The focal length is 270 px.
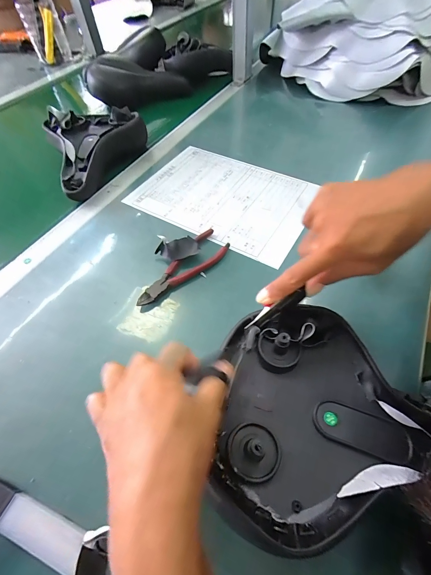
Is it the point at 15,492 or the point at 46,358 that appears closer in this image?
the point at 15,492

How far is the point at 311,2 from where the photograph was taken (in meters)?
0.690

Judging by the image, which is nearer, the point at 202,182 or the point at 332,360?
the point at 332,360

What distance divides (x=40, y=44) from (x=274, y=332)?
1213 millimetres

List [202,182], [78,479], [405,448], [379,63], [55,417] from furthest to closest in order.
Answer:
[379,63], [202,182], [55,417], [78,479], [405,448]

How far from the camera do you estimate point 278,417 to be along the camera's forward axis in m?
0.233

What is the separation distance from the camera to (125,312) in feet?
1.129

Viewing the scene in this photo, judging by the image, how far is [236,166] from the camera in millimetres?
521

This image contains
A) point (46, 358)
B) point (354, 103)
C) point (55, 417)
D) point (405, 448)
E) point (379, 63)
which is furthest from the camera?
point (354, 103)

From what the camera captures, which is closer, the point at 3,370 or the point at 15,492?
the point at 15,492

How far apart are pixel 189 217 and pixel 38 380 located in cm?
30.3

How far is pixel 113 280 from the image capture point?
0.381 meters

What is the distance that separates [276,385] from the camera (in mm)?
248

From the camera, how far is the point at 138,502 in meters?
0.123

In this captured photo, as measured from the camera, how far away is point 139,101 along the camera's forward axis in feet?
2.326

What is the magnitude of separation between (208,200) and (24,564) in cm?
47.3

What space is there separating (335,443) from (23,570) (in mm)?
273

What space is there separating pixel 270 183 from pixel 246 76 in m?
0.466

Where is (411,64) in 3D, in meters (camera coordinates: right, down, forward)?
(0.415, -0.471, 0.574)

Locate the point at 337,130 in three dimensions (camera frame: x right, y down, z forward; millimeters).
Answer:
(314, -407, 701)

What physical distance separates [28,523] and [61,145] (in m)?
0.548

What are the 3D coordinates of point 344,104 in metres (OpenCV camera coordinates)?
(0.317, -0.449, 0.666)

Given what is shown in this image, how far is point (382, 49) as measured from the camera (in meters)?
0.587
